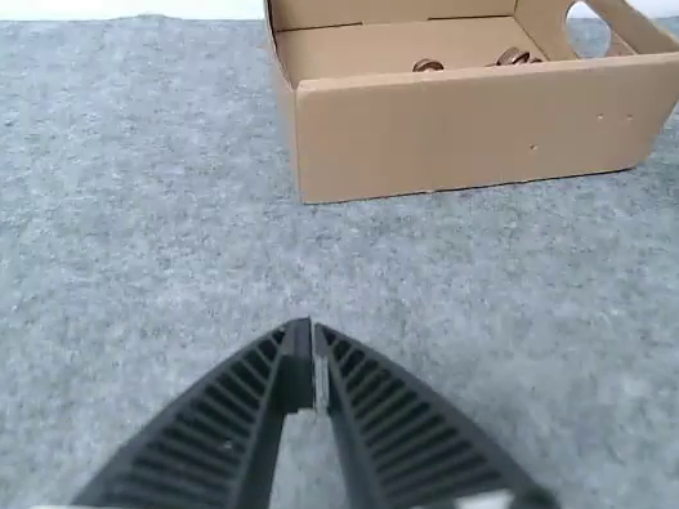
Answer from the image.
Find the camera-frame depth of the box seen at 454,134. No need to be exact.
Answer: about 27 cm
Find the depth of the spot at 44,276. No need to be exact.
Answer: about 26 cm
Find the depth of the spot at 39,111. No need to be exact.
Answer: about 34 cm
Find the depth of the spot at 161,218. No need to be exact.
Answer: about 28 cm
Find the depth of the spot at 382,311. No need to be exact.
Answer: about 25 cm
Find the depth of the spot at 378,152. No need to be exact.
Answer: about 27 cm
